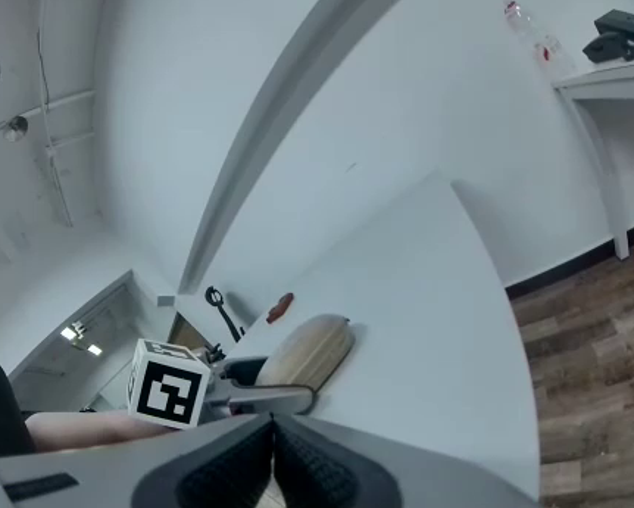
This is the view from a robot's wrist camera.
How far into the scene is the surface at (274, 140), counting from the camera? (in m) Answer in JSON. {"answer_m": 1.072}
What is the depth separation between the surface at (227, 147) and the surface at (80, 265), the farther of the two? (in m) Answer in JSON. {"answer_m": 0.590}
Okay, the surface at (196, 281) versus the surface at (402, 289): which one's closer to the camera? Answer in JSON. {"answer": "surface at (402, 289)"}
Distance of the surface at (159, 155) from the lens? (in m) Answer in JSON. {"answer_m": 1.208}
Checking: how far is the surface at (330, 143) from my camera right now? (in m) Answer in JSON. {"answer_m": 0.992}
Can you measure the surface at (159, 155) to the surface at (274, 140)? (in m) Answer in JSON. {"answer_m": 0.800}
